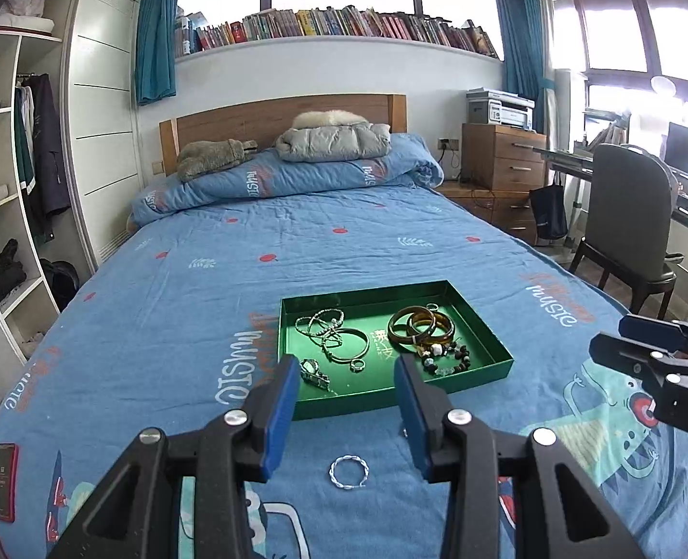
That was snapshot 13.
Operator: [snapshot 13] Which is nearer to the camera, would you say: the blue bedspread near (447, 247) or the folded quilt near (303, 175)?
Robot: The blue bedspread.
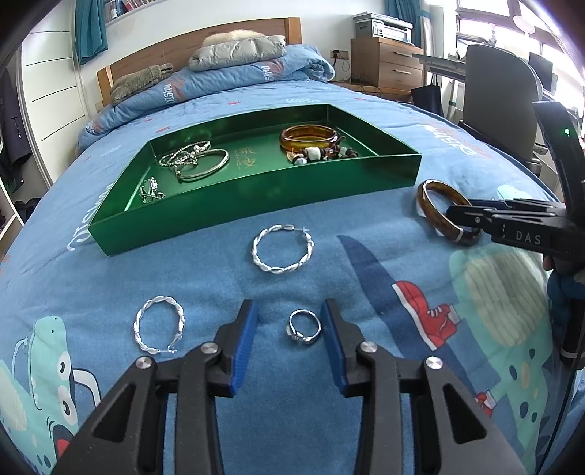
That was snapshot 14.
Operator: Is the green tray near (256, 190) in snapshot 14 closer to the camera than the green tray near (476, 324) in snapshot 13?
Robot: Yes.
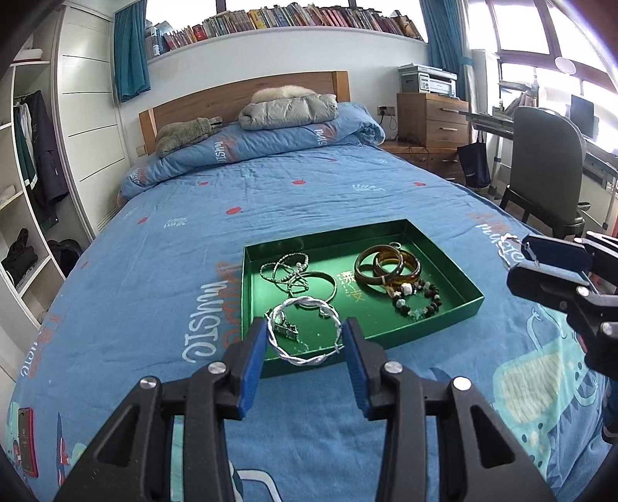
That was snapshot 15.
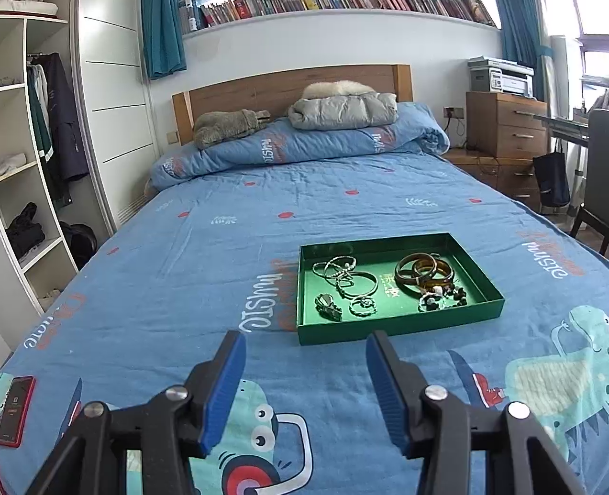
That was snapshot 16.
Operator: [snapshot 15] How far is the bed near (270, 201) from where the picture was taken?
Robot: 0.623 m.
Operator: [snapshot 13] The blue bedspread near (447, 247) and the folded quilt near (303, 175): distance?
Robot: 0.811 m.
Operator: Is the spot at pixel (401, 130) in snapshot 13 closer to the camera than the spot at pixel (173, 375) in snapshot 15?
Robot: No.
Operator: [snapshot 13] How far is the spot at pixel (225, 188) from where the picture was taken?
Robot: 1.239 m.
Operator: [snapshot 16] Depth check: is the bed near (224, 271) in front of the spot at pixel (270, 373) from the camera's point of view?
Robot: No.
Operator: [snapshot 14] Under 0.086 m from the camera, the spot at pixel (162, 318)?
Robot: No.
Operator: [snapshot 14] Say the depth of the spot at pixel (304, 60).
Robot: 0.949 m.
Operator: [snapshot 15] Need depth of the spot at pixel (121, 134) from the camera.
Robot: 1.232 m.
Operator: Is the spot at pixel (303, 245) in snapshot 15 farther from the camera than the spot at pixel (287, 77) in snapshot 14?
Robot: No.
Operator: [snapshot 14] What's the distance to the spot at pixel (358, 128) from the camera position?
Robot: 0.253 m.
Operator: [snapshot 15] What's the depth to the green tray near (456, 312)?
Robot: 0.235 m.
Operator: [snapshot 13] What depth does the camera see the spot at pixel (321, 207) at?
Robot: 1.099 m.
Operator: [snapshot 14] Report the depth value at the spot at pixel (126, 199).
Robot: 0.196 m.
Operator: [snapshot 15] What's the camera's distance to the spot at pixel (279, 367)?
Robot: 0.222 m.
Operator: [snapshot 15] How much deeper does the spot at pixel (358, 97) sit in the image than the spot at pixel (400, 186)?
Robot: 0.844 m.
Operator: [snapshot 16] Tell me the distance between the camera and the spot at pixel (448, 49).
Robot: 1.531 m.
